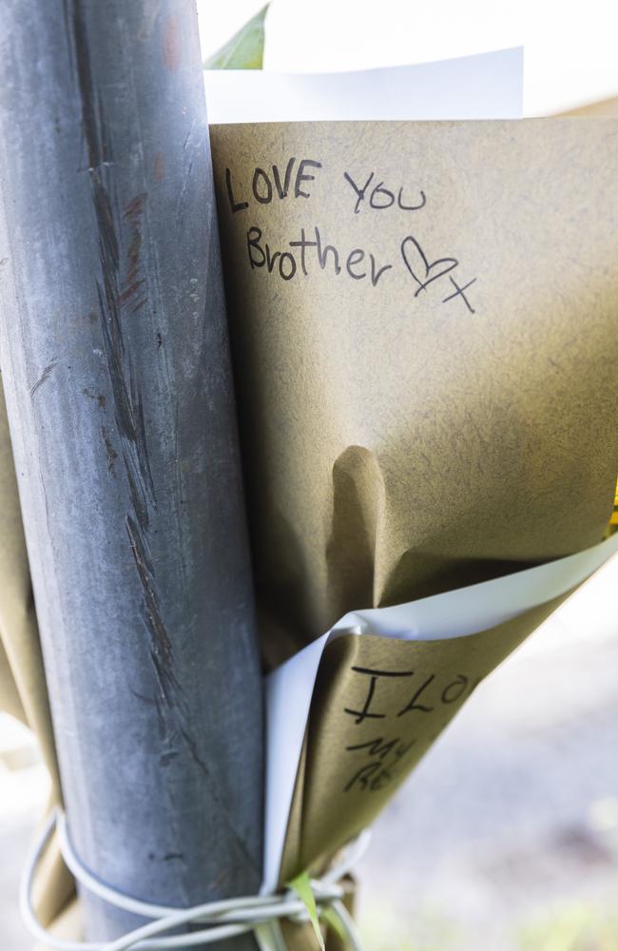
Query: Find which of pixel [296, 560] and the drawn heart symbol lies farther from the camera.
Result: pixel [296, 560]
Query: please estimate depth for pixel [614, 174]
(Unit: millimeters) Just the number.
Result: 659
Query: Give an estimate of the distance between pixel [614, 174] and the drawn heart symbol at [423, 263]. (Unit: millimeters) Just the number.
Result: 106
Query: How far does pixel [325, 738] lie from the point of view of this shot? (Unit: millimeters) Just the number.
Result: 802
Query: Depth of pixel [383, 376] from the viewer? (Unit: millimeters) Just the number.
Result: 707
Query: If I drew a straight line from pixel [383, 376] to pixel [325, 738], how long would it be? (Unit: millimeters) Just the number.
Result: 237
